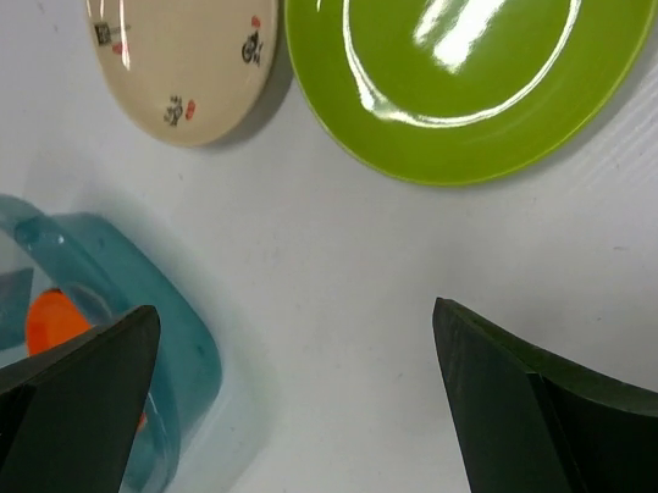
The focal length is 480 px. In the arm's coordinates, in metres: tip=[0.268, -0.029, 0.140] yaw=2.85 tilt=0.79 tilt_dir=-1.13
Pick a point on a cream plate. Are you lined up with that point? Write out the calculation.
Cream plate: pixel (183, 23)
Going straight down, the gripper lands at: (435, 226)
Offset right in the image ~ -0.155 m
Offset up in the image ~ 0.105 m
Image right, in the arm's axes = (cos(yaw), sin(yaw)) = (cos(2.85), sin(2.85)) = (-0.958, 0.287)
Image up, in the arm's axes = (-sin(yaw), cos(yaw)) = (-0.287, -0.958)
Move = offset right * image right + offset up * image up = -0.155 * (-0.958, 0.287) + 0.105 * (-0.287, -0.958) = (0.118, -0.145) m
Target = tip + move = (0.268, -0.029) + (0.118, -0.145) = (0.386, -0.174) m
Distance to move = sqrt(0.118**2 + (-0.145)**2) = 0.187 m
Lined up (within 0.02 m)? 0.187 >= 0.02, so no
